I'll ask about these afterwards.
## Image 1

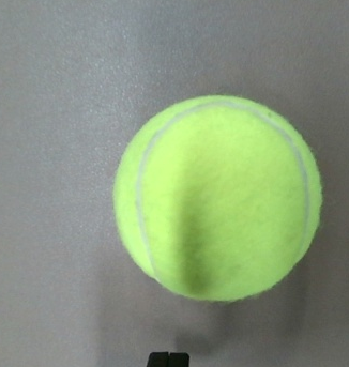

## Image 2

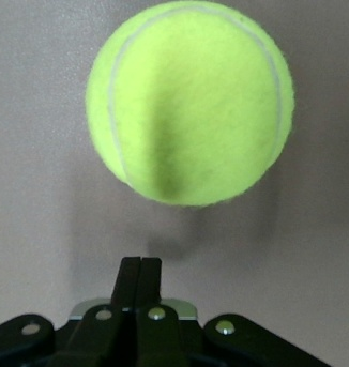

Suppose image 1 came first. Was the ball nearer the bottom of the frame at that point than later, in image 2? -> yes
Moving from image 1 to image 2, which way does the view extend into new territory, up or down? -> down
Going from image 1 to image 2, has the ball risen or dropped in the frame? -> risen
